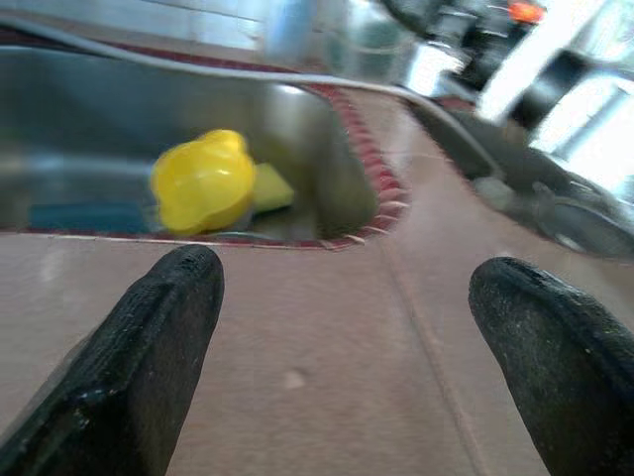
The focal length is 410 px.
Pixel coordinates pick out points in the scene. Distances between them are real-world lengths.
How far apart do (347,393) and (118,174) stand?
444 millimetres

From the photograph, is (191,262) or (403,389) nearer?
(191,262)

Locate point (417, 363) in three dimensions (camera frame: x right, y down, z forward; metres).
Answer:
(0.043, 0.057, 0.178)

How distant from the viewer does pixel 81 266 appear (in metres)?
0.182

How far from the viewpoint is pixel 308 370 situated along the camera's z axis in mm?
164

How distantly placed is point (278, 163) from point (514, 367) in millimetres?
469

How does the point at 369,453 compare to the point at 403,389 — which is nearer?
the point at 369,453

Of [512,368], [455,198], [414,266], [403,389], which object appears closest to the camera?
[512,368]

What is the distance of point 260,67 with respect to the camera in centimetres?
47.7

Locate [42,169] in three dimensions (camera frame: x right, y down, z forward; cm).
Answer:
(-32.7, -7.9, 45.8)

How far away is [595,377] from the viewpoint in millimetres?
62

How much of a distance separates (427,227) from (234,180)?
22.9cm

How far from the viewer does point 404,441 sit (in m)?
0.149

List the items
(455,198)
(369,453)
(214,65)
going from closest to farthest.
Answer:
(369,453), (455,198), (214,65)

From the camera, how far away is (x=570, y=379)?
0.067 metres

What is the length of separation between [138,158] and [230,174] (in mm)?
155

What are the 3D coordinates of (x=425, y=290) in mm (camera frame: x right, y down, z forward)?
(57, 29, 218)

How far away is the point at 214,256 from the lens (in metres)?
0.097

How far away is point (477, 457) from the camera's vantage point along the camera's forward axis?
0.491ft

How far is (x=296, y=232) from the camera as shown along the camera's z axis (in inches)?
19.10

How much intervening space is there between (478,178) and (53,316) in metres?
0.576

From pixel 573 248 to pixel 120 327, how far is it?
0.309 meters

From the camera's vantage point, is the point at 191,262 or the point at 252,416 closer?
the point at 191,262
